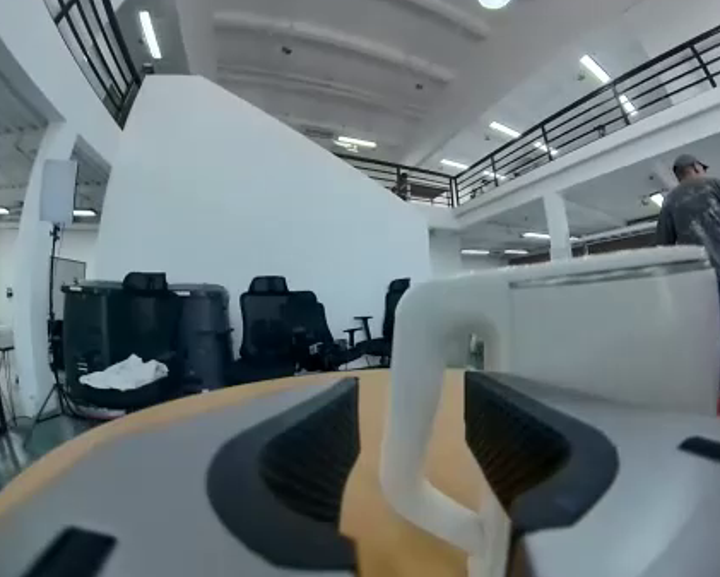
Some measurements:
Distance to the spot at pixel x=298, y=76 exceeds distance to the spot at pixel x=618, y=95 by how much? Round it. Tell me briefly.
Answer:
Around 3.2 m deeper.
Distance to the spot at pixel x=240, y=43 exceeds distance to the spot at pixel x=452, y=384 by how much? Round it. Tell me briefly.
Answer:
Around 3.4 m deeper.
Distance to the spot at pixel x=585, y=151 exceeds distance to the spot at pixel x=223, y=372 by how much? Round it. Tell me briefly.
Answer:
Around 0.5 m deeper.
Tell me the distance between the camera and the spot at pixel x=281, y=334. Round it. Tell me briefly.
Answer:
It's about 2.4 m away.
